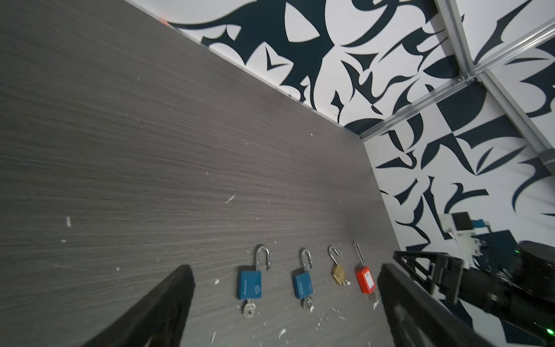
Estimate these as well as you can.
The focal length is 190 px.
Judging sizes from this photo as if everything were the same distance away, would you underestimate or overestimate the size of the blue padlock located at [249, 277] relative to the small brass padlock located at [338, 272]? overestimate
If the lens is focused on the blue padlock located at [249, 277], should I tell the photographer to turn the focus farther or nearer to sharpen the small brass padlock located at [338, 272]? farther
Seen from the camera, does reaching the blue padlock located at [249, 277] from its right put the hand between the small brass padlock located at [338, 272] and the blue padlock located at [249, 277]? yes
Which direction, left or right from the camera's perspective, does the blue padlock located at [249, 277] travel if someone pushes it directly away from the small brass padlock located at [338, 272]? left
